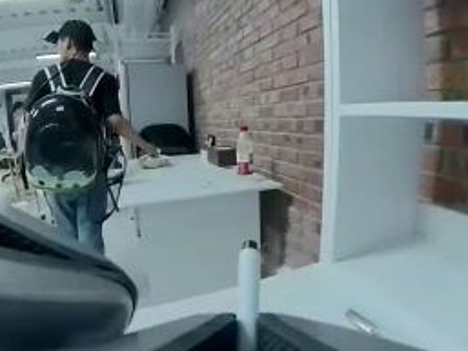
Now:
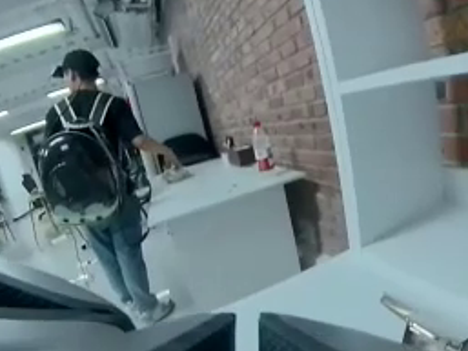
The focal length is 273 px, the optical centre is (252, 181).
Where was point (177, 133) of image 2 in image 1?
[160, 122]
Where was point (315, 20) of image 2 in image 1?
[331, 42]
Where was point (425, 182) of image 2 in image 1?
[399, 213]
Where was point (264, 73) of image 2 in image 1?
[261, 81]
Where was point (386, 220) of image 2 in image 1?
[358, 242]
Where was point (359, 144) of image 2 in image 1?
[348, 165]
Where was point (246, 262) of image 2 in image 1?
[209, 262]
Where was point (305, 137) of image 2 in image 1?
[288, 149]
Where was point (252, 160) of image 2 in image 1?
[232, 162]
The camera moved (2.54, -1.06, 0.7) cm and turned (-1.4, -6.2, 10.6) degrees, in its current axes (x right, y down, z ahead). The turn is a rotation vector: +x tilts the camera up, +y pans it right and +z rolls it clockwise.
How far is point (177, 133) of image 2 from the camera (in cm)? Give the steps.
Match in image 1: (160, 122)
Lens distortion: small
With the camera's turn undone = (160, 122) rotated by (1.4, 6.2, -10.6) degrees = (182, 132)
Disparity in x = 182 - 177 = 5 px, too small to triangulate
Depth ~ 227.0 cm
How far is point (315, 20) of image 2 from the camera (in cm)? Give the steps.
Match in image 1: (331, 42)
Lens distortion: too large to triangulate
Depth ~ 33.5 cm
